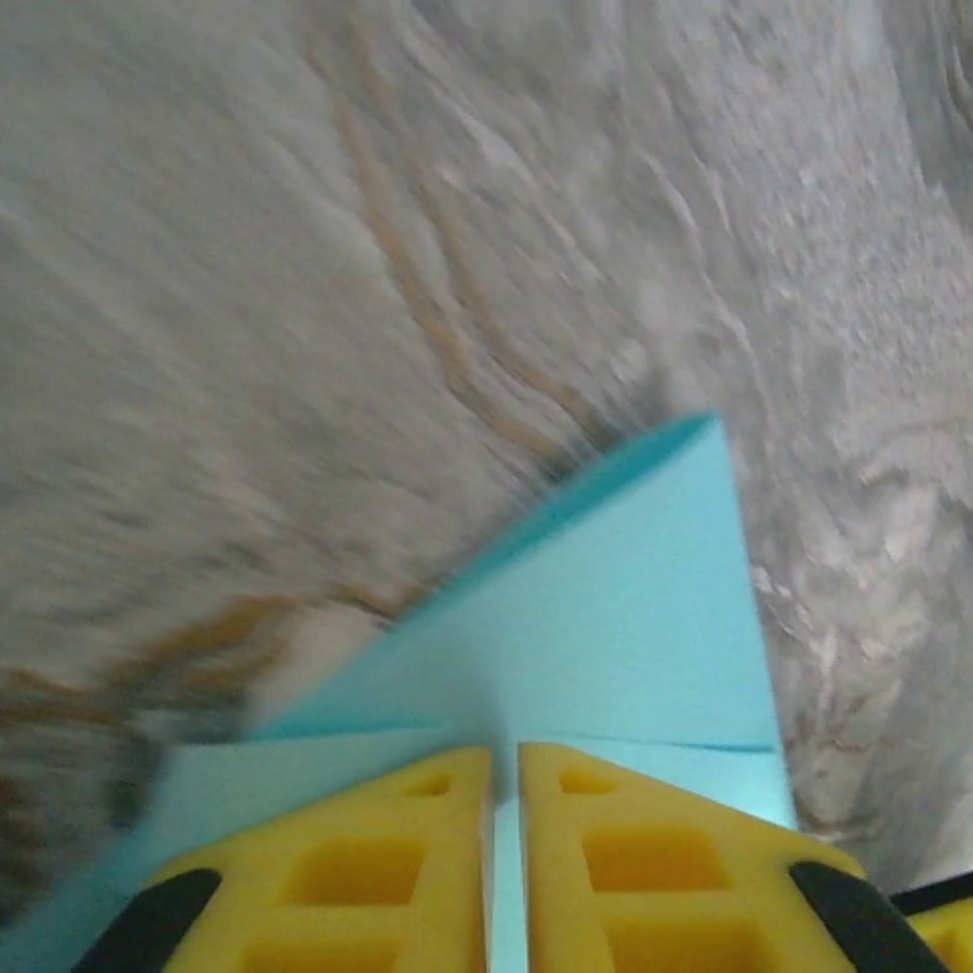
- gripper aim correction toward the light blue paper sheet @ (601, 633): 0.5 in right; 0.4 in up
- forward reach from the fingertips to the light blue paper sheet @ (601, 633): 0.6 in
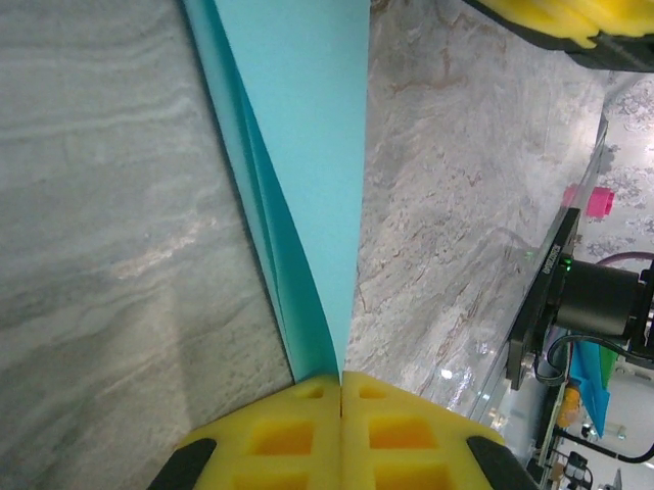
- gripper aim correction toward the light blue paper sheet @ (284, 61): 0.3 in left; 2.8 in up
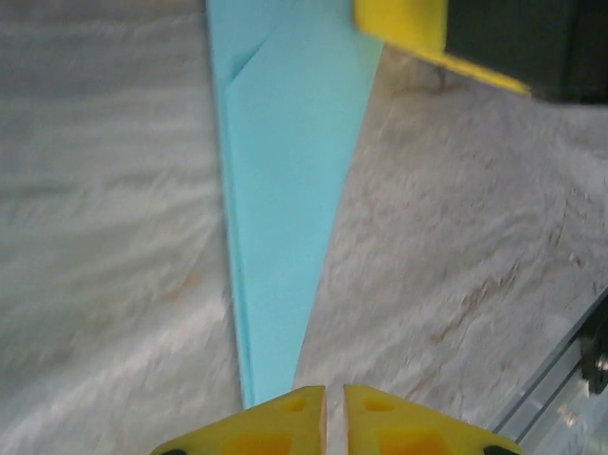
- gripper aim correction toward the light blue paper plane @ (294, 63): 0.5 in left; 2.7 in up
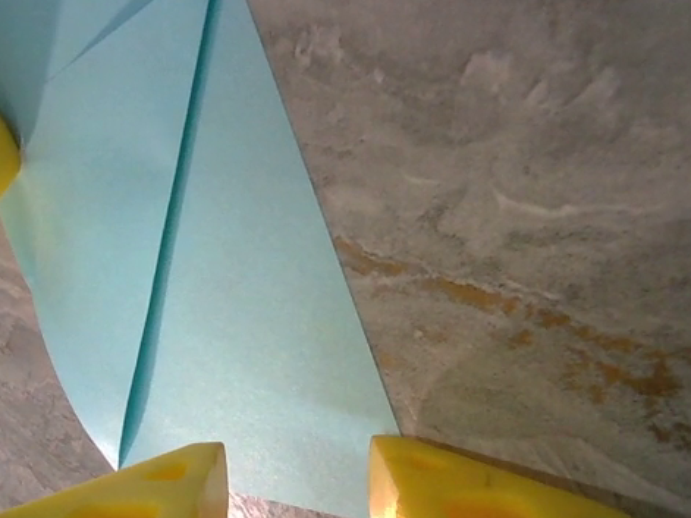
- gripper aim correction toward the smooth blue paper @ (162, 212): 1.0 in left; 1.3 in up
